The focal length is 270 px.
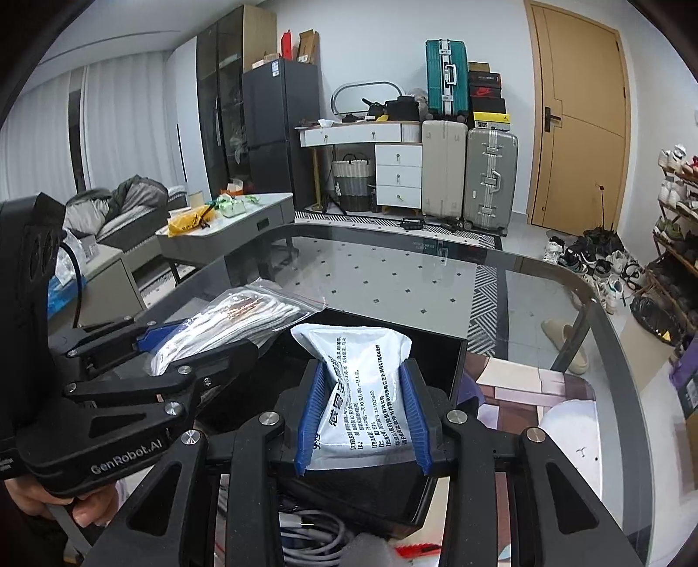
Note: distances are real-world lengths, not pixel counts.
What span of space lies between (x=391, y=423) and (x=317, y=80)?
2.746m

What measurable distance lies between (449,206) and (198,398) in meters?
1.908

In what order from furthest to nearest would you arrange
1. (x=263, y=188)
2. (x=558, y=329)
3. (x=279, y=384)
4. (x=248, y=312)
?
(x=263, y=188) > (x=558, y=329) > (x=279, y=384) > (x=248, y=312)

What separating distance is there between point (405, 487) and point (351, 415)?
0.304 feet

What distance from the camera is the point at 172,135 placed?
2181 mm

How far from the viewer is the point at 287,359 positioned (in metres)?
0.243

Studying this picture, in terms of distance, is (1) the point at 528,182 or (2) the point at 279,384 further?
(1) the point at 528,182

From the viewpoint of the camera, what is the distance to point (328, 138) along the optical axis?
1.756 m

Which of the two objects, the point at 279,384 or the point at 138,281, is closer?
the point at 279,384

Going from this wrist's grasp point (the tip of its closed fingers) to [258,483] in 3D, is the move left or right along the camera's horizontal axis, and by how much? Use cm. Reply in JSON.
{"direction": "left", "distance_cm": 2.6}

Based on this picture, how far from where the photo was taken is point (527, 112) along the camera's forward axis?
1399 mm

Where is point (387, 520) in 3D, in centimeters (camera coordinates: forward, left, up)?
(8.0, -1.0, -8.6)

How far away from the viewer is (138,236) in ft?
4.041

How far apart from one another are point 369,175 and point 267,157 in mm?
943

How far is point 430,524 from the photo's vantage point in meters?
0.123

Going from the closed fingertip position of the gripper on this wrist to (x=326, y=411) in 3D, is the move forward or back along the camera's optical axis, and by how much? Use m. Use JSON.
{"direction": "back", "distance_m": 0.028}

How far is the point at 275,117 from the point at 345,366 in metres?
2.364

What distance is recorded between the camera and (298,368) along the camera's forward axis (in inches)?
9.30

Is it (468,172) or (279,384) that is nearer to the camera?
(279,384)

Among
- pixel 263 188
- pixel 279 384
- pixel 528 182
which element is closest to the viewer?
pixel 279 384

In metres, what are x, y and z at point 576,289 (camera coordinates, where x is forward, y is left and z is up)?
(0.362, -0.380, 0.022)

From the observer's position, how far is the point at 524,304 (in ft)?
1.107

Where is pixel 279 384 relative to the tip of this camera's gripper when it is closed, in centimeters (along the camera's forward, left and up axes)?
(9.1, 7.3, -3.6)

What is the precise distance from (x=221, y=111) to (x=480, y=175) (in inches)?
99.11

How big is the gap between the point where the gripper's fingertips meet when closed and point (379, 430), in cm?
3.4

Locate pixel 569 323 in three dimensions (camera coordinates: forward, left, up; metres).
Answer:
(0.293, -0.291, -0.030)

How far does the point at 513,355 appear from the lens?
25.5 cm
